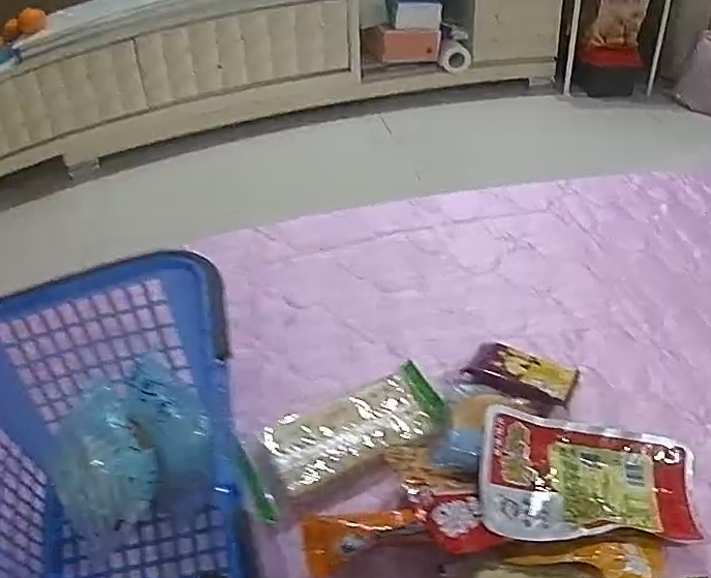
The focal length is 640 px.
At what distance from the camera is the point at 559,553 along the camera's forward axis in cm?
29.6

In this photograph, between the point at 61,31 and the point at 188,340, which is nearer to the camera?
the point at 188,340

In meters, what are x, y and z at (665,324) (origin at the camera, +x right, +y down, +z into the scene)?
(0.234, 0.021, 0.443)

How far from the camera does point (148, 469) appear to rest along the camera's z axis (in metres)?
0.327

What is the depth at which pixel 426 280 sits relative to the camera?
1.631 ft

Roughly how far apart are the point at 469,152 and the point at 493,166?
0.081 m

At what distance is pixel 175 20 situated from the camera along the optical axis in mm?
1397

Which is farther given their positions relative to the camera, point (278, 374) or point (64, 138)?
point (64, 138)

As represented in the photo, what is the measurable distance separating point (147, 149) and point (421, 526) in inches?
60.74

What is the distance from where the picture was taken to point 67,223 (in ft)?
4.655

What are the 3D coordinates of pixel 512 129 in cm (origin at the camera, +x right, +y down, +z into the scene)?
(39.0, -42.2, 158.1)

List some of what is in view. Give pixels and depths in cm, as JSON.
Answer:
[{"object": "green label", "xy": [577, 482], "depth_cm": 33.4}, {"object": "orange sachet", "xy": [360, 539], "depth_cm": 30.5}, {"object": "pink quilted cloth", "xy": [649, 294], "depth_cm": 47.1}, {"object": "dark maroon packet", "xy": [520, 371], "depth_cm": 39.7}, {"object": "pale blue crinkly packet", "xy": [132, 449], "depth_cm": 33.4}]

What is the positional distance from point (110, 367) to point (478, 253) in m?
0.302

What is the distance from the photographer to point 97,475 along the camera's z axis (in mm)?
318

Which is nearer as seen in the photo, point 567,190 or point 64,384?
point 64,384

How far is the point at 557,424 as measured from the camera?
1.186 feet

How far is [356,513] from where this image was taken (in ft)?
1.041

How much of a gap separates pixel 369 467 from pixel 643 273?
0.289 meters
